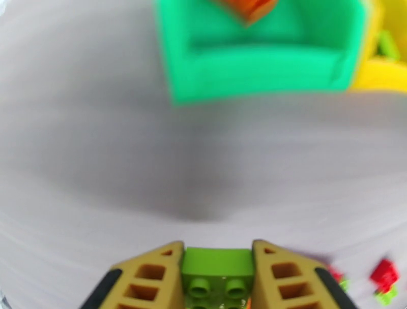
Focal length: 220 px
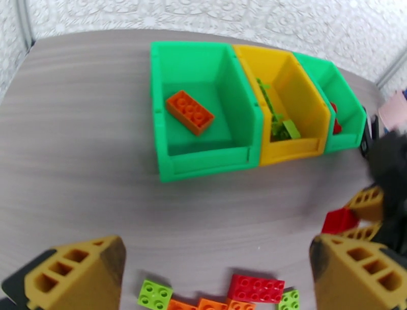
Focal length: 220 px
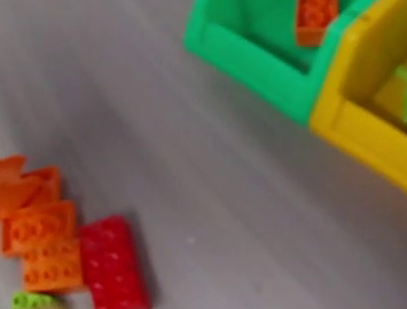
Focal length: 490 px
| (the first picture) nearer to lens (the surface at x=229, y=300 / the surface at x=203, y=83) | the surface at x=229, y=300 |
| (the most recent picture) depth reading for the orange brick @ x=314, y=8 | 358 mm |
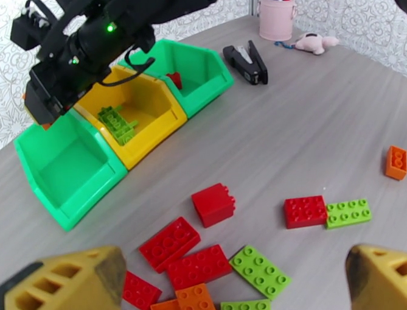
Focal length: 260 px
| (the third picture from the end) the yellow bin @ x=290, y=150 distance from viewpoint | 273 mm |
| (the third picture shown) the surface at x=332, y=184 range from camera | 306 mm |
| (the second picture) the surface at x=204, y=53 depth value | 290 mm |
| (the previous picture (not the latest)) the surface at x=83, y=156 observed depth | 365 mm |
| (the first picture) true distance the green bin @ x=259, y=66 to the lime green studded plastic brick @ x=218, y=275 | 105 mm |
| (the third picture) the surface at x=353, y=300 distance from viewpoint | 266 mm |
